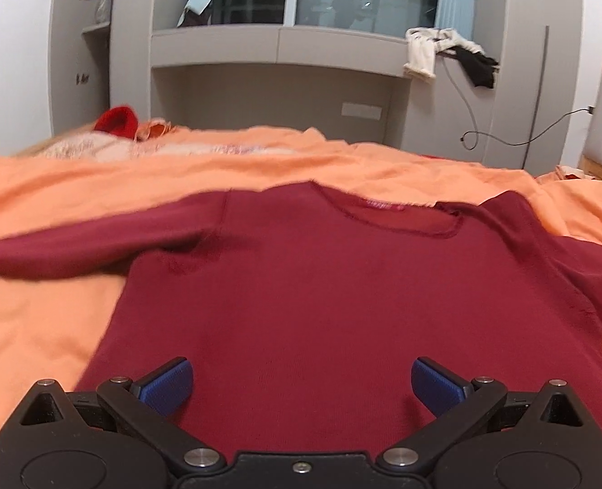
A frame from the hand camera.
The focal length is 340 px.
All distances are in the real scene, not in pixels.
Operator: How far is point [462, 29] located from point [354, 229]?
Robot: About 215.5 centimetres.
Operator: Find the depth of point [121, 155].
Robot: About 75.6 centimetres.
Operator: depth from camera for point [354, 229]
Robot: About 32.7 centimetres.
Operator: how far away is point [121, 155] from point [476, 323]
Robot: About 84.4 centimetres.
Operator: Need to know the nearer one: point [462, 29] or point [354, 343].
Robot: Point [354, 343].
Operator: is the camera less than 70 centimetres away from point [435, 135]
Robot: No.
